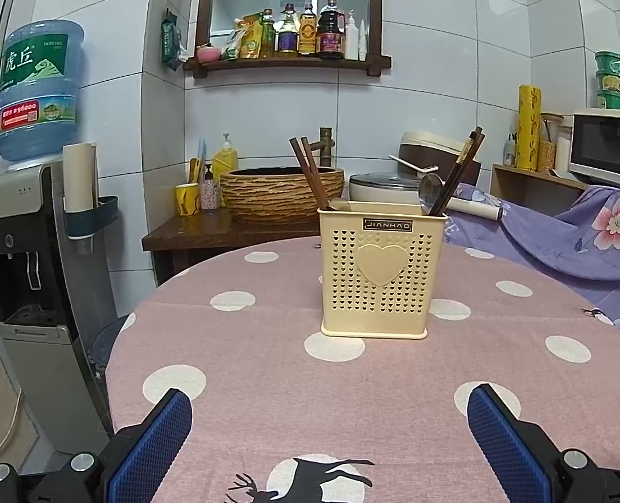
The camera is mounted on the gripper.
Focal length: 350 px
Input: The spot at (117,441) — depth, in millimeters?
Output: 72 mm
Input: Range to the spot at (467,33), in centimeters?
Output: 117.0 cm
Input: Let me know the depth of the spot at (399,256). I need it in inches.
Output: 14.8 in
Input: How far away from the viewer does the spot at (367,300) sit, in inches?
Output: 15.8 in
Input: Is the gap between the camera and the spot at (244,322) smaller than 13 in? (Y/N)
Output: N
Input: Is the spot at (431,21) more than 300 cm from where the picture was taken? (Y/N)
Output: N
